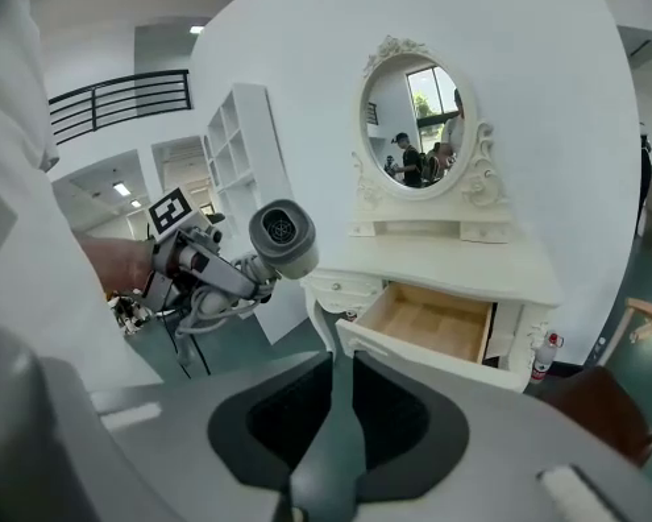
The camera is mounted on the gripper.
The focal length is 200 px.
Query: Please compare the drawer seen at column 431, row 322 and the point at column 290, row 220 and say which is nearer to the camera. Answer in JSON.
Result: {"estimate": "point at column 290, row 220"}
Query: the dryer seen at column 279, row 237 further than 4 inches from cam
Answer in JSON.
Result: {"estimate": true}
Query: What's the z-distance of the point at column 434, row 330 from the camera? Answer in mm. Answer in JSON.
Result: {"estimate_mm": 498}
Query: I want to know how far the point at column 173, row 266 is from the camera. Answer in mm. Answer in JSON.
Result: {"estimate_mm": 222}
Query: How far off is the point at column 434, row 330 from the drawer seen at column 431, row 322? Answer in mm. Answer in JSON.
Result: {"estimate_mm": 35}
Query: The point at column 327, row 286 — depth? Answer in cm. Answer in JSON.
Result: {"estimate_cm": 84.1}
